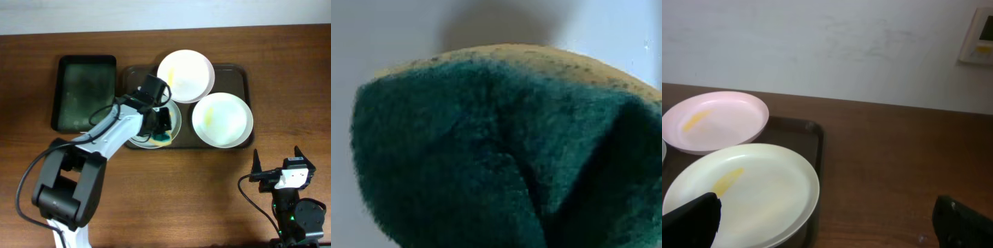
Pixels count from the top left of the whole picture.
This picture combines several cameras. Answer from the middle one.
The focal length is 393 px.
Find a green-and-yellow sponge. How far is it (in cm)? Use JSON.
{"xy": [540, 194], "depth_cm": 7.9}
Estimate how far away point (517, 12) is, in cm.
10.6
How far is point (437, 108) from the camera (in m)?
0.074
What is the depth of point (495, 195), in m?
0.076
